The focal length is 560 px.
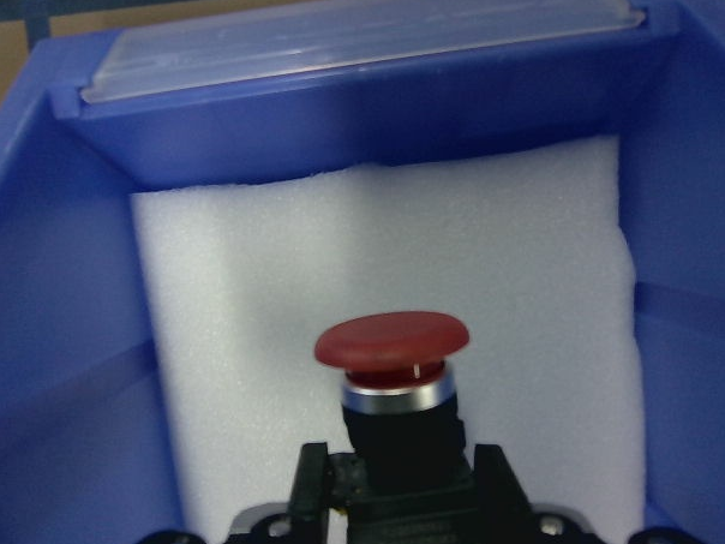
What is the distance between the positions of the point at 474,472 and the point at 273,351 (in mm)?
91

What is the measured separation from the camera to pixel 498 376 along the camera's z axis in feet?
0.65

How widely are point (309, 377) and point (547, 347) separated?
86 millimetres

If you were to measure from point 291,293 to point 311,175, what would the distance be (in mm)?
42

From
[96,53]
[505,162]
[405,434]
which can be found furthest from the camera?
[505,162]

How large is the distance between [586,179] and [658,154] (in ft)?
0.08

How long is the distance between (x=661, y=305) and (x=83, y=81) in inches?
7.48

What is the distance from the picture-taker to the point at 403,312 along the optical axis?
171mm

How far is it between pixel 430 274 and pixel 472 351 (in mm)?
32

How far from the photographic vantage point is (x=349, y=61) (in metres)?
0.16

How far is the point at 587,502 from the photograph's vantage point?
20.1 centimetres

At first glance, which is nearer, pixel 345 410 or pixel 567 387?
pixel 345 410

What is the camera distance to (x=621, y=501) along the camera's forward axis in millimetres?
201

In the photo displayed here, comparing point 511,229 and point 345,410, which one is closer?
point 345,410

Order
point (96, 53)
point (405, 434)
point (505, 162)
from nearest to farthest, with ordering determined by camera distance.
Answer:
point (405, 434) < point (96, 53) < point (505, 162)

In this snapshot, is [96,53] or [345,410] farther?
[96,53]

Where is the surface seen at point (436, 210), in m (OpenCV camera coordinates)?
(0.026, -0.021, 0.194)

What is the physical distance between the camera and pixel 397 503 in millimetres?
124

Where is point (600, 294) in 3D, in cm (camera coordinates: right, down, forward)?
(8.3, 0.8, 19.4)

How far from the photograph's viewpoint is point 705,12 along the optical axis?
14.5 cm

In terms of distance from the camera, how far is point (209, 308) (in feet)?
0.65

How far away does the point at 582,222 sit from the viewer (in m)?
0.19

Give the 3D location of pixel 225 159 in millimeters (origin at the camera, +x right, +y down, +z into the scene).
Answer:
(-46, -38, 187)
